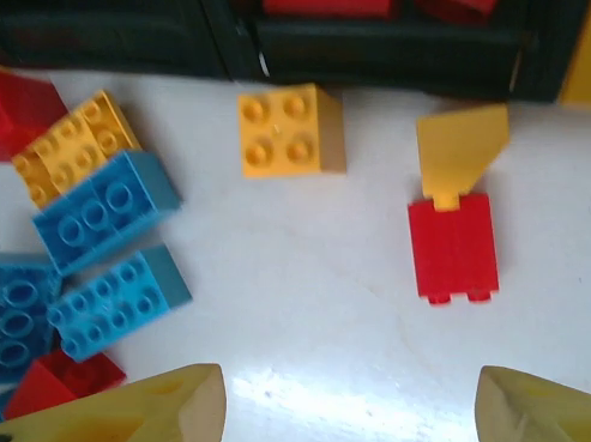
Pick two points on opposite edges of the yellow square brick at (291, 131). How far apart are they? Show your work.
True size ≈ 3.2 cm
Edges: (288, 87), (295, 176)
Size in the image = √((295 - 288)² + (176 - 87)²) = 89 px
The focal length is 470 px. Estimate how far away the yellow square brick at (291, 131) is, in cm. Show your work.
Distance = focal length · true size / size in the image = 470 · 3.2 / 89 = 16.9 cm
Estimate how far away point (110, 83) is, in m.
0.23
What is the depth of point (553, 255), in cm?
19.1
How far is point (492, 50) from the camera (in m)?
0.15
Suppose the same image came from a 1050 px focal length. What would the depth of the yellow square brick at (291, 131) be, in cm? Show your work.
Distance = focal length · true size / size in the image = 1050 · 3.2 / 89 = 37.8 cm
